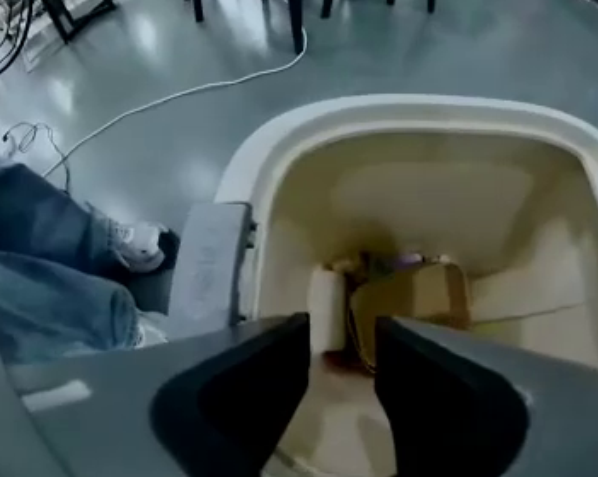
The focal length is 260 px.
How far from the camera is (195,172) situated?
67.5 cm

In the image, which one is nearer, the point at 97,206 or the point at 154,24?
the point at 97,206

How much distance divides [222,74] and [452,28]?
97.6cm

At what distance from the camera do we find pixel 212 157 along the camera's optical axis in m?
0.683

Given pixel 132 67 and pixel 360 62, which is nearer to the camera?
pixel 360 62

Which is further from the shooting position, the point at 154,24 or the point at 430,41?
the point at 154,24

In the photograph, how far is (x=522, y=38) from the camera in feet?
2.247

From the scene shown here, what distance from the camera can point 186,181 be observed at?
671mm

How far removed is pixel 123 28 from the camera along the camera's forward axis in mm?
1159

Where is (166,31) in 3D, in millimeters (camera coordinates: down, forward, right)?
(-1015, 1019, -728)

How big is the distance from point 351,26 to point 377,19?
0.131 metres

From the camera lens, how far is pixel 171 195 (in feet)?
2.179

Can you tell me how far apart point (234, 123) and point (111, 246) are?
0.459 meters

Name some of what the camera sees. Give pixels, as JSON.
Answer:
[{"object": "open trash bin", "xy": [309, 128]}]

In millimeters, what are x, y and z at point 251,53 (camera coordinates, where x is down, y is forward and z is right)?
(-685, 826, -202)

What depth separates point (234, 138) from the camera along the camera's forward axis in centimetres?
69.2

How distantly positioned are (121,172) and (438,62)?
1120mm

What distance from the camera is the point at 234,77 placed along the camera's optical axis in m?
0.788
